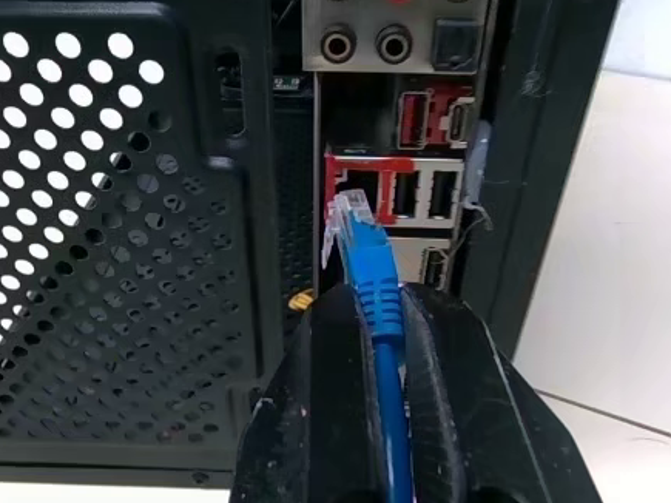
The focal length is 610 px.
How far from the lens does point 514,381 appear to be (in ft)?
0.227

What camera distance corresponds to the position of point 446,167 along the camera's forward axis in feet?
0.472

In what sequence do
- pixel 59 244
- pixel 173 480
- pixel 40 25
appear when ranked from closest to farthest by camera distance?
pixel 40 25, pixel 59 244, pixel 173 480

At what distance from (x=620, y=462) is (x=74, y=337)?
20.7cm

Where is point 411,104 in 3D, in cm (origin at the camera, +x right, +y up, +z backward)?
(1.7, 3.3, -13.6)

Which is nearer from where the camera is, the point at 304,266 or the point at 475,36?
the point at 475,36

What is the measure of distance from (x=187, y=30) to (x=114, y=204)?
0.157 feet

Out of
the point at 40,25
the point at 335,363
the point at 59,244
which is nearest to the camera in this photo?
the point at 335,363

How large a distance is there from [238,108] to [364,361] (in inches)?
3.26

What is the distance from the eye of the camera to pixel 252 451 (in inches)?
2.49

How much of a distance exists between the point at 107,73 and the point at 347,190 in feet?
0.191

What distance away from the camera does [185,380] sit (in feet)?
0.624

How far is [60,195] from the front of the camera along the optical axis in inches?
5.66

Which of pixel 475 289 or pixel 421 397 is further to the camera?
pixel 475 289

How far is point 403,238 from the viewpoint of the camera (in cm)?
15.6

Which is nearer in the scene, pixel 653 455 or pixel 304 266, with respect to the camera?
pixel 304 266

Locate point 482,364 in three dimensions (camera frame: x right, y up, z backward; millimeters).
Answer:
(17, -13, -71)

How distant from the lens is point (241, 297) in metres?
0.168

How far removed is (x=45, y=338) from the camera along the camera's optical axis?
17.5 centimetres

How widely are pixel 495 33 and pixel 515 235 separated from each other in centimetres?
5.1

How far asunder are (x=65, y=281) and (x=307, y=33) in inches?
3.66

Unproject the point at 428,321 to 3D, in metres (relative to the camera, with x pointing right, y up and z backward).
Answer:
(0.012, -0.009, -0.078)

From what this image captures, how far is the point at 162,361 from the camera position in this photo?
185mm
